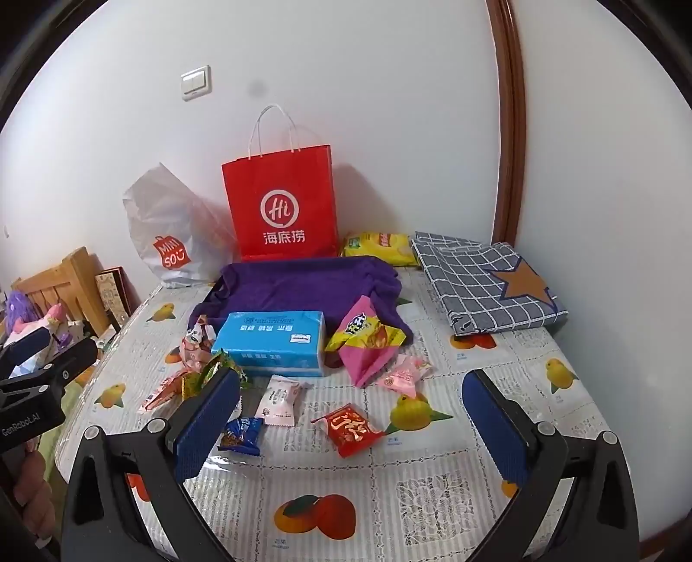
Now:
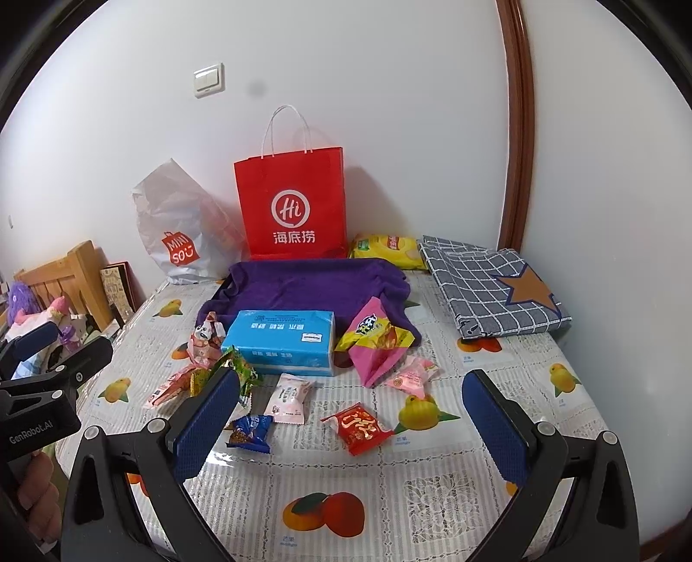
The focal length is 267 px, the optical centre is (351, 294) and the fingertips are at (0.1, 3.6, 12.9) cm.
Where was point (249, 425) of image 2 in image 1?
[239, 428]
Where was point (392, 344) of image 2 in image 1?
[382, 343]
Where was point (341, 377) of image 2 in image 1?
[332, 377]
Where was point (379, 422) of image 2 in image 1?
[369, 423]
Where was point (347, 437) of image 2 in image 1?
[337, 438]
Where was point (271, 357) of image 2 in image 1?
[260, 359]
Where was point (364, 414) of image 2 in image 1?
[354, 415]
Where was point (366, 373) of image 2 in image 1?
[356, 373]
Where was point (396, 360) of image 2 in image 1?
[387, 359]
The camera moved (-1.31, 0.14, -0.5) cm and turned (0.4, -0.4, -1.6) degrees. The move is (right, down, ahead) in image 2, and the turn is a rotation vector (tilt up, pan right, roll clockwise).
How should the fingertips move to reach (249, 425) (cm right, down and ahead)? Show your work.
Same point in image 1: (239, 428)
Lens distortion: too large to triangulate
Depth by eye ≈ 26.7 cm
Right of the camera ≈ -11.9 cm
Down from the camera ≈ 15.2 cm
Offset = (right, down, depth) - fingertips = (-11.9, 15.2, 26.7) - (0.1, 3.6, 12.9) = (-12.0, 11.6, 13.8) cm
Would the fingertips close on that exact spot? no
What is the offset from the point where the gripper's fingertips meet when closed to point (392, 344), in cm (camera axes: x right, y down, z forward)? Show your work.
Same point in image 1: (382, 343)
Lens distortion: small
Corrected for the turn = (382, 343) rotated by (-0.4, 0.4, 1.6) degrees = (383, 346)
Shift in x = 383 - 392 = -9 px, too small to triangulate
Depth by eye ≈ 36.4 cm
Right of the camera ≈ 5.7 cm
Down from the camera ≈ 7.0 cm
Offset = (right, down, depth) - fingertips = (5.7, 7.0, 36.4) - (0.1, 3.6, 12.9) = (5.6, 3.4, 23.5) cm
Would the fingertips close on that exact spot? no
